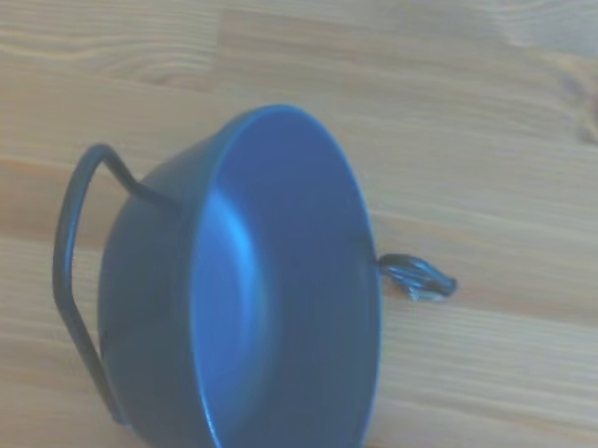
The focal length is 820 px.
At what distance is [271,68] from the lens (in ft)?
1.213

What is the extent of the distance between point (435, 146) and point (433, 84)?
1.21 inches

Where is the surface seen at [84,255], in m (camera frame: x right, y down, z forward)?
(-0.089, 0.013, 0.334)

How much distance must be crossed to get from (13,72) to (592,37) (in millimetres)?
260

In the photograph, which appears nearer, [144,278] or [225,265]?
[144,278]

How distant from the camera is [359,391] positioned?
0.988 feet

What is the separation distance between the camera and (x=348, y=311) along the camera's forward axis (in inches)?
12.38

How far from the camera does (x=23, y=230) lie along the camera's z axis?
0.336m

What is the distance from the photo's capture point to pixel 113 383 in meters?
0.235

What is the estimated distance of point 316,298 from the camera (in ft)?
1.048

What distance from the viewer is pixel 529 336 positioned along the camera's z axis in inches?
13.12

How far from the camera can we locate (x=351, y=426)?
0.293 m

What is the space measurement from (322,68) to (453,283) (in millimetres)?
115

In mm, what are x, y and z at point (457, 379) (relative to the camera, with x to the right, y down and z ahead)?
(62, 62, 325)

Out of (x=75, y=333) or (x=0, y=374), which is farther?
(x=0, y=374)

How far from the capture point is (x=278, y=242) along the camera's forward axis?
32.4 cm

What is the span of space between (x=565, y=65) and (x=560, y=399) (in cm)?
15.0

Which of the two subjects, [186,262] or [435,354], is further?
[435,354]

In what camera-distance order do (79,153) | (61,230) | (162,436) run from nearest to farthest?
(61,230), (162,436), (79,153)

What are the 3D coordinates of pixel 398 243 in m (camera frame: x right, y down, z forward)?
(0.041, 0.008, 0.344)

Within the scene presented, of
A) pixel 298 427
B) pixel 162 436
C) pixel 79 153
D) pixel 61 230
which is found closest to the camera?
pixel 61 230

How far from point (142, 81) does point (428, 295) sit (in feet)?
0.512

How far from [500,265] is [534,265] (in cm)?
1.4
